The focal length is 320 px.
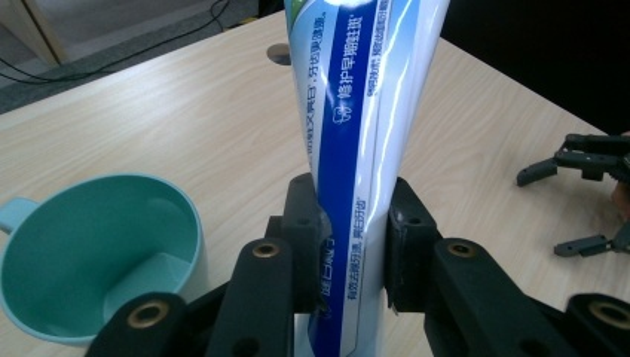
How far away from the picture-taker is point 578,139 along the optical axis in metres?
0.33

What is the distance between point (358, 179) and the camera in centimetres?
8.3

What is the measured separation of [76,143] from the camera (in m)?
0.30

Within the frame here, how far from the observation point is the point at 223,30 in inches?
64.08

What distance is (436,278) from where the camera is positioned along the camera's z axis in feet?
0.23

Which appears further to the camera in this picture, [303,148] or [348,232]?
[303,148]

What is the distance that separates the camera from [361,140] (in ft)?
0.27

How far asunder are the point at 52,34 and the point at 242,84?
134.5 cm

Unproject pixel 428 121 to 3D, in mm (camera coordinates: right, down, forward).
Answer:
(141, -72, 402)

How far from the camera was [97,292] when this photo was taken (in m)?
0.21

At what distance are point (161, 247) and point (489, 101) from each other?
444 mm

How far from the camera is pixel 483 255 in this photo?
0.07 m

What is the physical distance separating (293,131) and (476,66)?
33.2 centimetres

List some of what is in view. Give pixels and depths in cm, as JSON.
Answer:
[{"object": "teal cup", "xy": [97, 252], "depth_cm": 20.0}]

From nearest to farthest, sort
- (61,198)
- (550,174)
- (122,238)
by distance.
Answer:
(61,198) → (122,238) → (550,174)

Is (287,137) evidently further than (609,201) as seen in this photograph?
No

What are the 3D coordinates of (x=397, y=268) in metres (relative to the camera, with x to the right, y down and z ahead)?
(0.020, 0.022, 0.080)

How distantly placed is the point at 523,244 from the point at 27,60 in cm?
175.0
